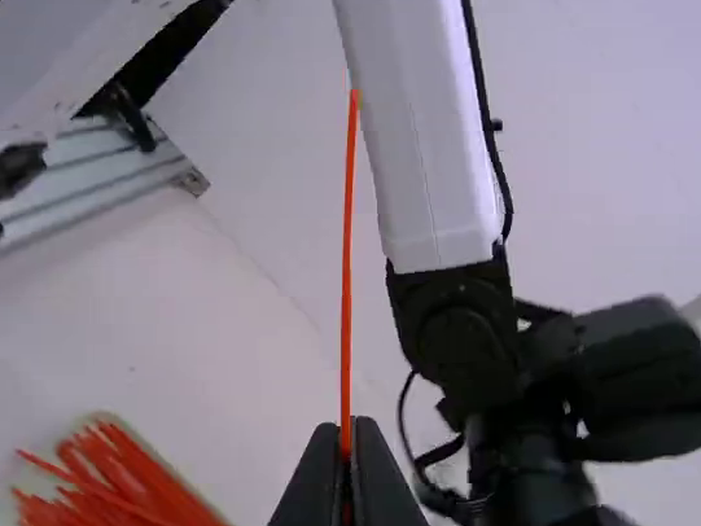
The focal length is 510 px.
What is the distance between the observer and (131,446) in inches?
18.67

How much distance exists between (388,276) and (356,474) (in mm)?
181

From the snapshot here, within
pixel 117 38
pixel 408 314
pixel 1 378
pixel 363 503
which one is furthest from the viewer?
pixel 1 378

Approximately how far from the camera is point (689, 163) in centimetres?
69.2

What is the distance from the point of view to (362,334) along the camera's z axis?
870 millimetres

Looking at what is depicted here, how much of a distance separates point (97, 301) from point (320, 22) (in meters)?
0.471

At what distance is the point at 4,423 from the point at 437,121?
41.6 cm

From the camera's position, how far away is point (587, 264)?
0.765 meters

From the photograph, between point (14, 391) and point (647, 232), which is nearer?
point (14, 391)

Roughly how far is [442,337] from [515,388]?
4.4 centimetres

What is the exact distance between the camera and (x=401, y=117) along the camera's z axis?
0.736ft

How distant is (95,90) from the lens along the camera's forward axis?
303mm

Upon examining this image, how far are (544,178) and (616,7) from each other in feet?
0.752

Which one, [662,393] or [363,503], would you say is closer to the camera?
[363,503]

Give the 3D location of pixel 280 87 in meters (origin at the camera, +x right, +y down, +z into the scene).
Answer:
(-0.103, -0.259, 0.745)

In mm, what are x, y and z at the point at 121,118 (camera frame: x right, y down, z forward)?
(-332, -209, 726)

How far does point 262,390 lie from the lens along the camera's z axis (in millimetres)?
671

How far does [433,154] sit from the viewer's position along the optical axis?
22.6 cm

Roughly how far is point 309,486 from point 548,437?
208 mm

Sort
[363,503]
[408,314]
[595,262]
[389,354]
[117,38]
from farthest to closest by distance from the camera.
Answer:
[389,354] > [595,262] > [117,38] > [408,314] > [363,503]

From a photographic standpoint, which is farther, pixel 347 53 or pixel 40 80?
pixel 40 80

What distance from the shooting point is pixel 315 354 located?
82.7 centimetres

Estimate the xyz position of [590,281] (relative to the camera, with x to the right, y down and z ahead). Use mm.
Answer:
(364, 29, 774)
